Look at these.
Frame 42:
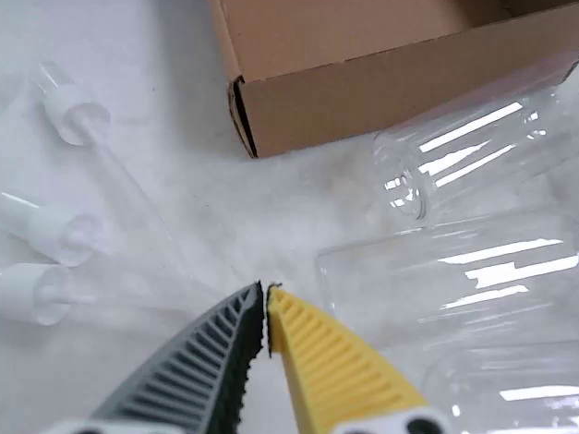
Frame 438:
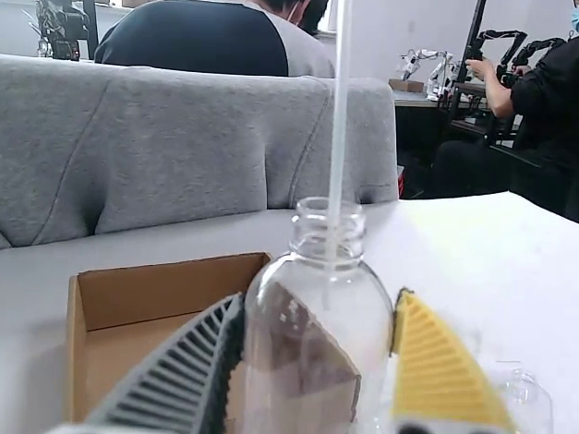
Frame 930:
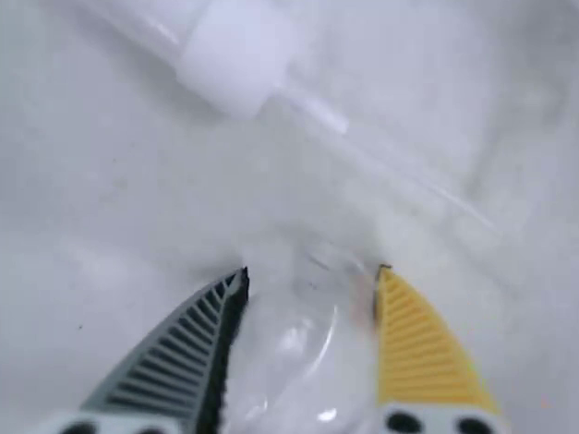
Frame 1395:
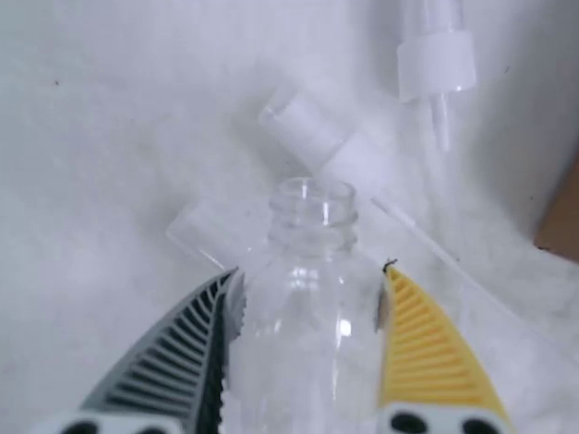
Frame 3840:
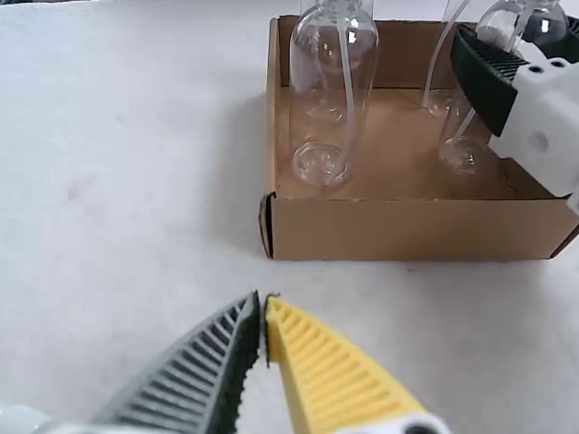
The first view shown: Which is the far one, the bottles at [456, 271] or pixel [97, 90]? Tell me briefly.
Depth comparison of the bottles at [456, 271] and pixel [97, 90]: the farther is pixel [97, 90].
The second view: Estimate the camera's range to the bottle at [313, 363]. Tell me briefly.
The bottle at [313, 363] has a depth from the camera of 4.3 inches.
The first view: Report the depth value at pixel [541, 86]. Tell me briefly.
Relative to the camera, pixel [541, 86] sits at a depth of 7.5 inches.
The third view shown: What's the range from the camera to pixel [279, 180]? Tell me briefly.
Pixel [279, 180] appears at a camera distance of 5.0 inches.
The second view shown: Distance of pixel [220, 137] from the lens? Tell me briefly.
Along the camera's viewing axis, pixel [220, 137] is 19.9 inches out.
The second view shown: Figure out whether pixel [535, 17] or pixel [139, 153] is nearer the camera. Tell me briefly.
Out of pixel [139, 153] and pixel [535, 17], closest to the camera is pixel [139, 153].
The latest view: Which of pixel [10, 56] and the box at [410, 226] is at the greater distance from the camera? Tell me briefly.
Of pixel [10, 56] and the box at [410, 226], the one with the larger depth is pixel [10, 56].
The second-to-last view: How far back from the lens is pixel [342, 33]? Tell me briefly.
From the lens, pixel [342, 33] is about 5.3 inches away.
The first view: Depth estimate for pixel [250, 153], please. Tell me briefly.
Pixel [250, 153] sits 7.4 inches from the camera.
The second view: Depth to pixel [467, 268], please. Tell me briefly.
Pixel [467, 268] lies at roughly 19.6 inches from the camera.
